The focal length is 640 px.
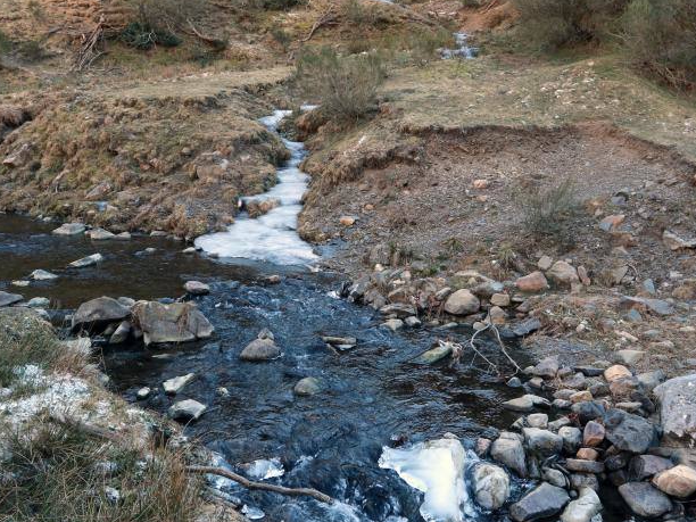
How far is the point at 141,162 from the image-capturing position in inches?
417

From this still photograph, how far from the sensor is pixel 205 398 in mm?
4748

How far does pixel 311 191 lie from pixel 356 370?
480 cm

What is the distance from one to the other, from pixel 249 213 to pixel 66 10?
12.6m

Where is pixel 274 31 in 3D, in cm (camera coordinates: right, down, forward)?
(-211, -662, 1865)

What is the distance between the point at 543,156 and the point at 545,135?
453mm

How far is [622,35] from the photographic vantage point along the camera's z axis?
1119 cm

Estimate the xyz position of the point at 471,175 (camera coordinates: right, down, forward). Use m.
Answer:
(1.70, -1.17, 8.83)

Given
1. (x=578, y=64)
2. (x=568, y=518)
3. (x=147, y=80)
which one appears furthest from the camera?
(x=147, y=80)

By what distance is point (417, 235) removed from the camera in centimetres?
805

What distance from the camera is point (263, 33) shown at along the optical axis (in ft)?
61.5

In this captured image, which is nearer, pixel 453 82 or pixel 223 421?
pixel 223 421

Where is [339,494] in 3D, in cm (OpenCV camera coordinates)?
(-5, 140, 384)

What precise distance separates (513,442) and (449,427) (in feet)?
1.67

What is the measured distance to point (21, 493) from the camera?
2.95 m

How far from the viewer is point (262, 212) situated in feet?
31.3

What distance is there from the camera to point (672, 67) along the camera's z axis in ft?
35.4

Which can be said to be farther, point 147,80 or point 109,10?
point 109,10

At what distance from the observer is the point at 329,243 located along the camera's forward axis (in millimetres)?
8392

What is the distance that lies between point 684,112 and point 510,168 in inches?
117

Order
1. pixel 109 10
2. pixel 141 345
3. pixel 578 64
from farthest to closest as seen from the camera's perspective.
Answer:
pixel 109 10 → pixel 578 64 → pixel 141 345

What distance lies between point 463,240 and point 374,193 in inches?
71.5

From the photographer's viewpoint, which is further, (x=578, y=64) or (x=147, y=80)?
(x=147, y=80)
